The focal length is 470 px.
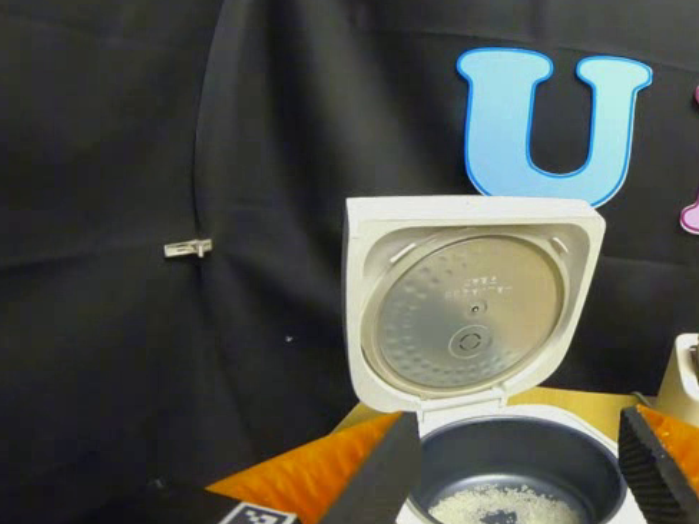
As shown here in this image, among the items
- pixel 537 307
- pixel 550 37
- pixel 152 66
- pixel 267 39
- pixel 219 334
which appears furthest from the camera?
pixel 219 334

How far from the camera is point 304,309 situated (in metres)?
0.912

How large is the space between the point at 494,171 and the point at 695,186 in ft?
1.138

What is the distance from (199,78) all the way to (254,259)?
1.362 feet

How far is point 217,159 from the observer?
865 mm

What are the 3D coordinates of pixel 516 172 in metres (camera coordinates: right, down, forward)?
(0.268, -0.166, 0.694)

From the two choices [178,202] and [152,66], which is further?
[178,202]

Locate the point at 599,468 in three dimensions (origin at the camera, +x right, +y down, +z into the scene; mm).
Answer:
(223, 247, 367)

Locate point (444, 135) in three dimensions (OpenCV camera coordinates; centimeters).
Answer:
(15.2, -23.9, 72.4)

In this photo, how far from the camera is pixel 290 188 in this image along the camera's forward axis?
85.6 centimetres

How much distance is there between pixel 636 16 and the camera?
0.539m

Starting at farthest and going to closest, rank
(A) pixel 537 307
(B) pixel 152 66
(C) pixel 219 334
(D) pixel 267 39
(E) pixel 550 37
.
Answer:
(C) pixel 219 334 → (D) pixel 267 39 → (B) pixel 152 66 → (E) pixel 550 37 → (A) pixel 537 307

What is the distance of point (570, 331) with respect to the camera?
0.431 m

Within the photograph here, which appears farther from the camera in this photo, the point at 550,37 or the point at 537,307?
the point at 550,37

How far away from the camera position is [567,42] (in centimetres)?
60.1

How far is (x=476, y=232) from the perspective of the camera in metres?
0.356

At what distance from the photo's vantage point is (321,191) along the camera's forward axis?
82.5 cm

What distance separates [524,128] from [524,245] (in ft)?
1.302

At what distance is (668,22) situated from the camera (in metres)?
0.519

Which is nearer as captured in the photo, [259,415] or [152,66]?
[152,66]

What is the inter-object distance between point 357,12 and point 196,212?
0.526 m

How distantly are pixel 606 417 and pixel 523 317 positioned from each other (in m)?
0.385

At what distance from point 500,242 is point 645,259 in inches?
17.76
